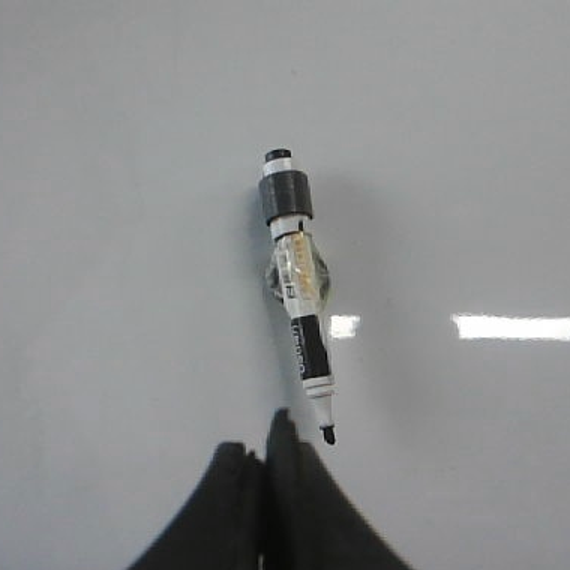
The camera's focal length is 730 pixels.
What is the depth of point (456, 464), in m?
0.357
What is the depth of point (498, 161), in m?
0.366
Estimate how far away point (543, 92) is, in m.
0.369
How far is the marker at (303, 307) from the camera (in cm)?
34.6
